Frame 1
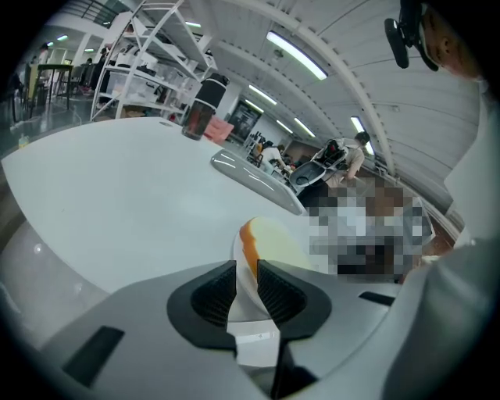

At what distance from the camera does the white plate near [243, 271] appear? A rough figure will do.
13 cm
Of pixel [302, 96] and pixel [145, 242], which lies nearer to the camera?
pixel [145, 242]
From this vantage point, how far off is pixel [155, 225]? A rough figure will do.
11 cm
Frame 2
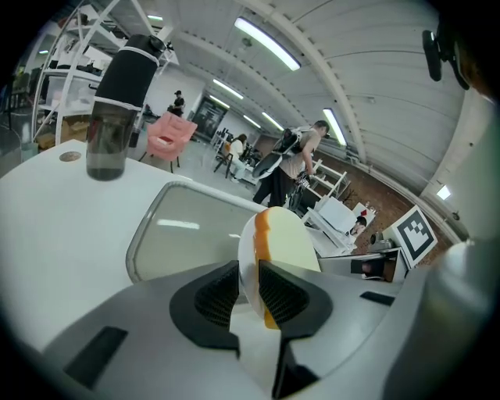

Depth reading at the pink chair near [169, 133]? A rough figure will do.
160 cm
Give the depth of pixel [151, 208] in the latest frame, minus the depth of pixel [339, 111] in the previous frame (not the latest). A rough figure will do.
-216 cm
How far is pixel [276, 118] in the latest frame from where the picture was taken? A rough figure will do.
441 cm
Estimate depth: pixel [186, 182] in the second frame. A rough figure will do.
30 cm
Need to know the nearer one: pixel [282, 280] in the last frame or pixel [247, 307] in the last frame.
pixel [282, 280] in the last frame
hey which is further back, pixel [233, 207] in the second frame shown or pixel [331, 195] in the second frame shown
pixel [331, 195] in the second frame shown
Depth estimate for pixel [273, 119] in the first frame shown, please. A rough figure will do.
487 cm
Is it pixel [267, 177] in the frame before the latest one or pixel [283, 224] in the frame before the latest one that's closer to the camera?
pixel [283, 224] in the frame before the latest one
